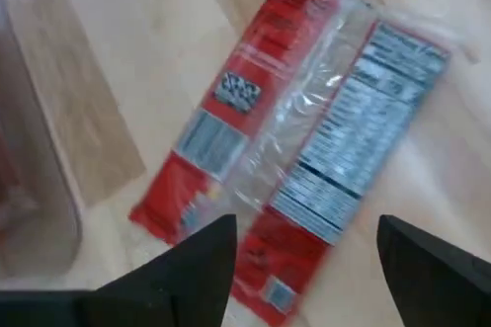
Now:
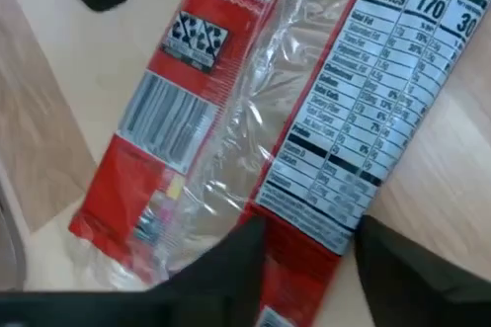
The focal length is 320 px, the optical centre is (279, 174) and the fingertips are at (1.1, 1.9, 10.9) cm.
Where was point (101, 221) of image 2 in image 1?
[155, 213]
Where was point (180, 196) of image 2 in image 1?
[216, 197]
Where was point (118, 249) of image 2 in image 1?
[164, 232]
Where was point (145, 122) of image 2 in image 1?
[196, 145]
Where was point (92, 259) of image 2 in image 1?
[145, 241]
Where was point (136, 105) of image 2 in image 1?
[190, 132]
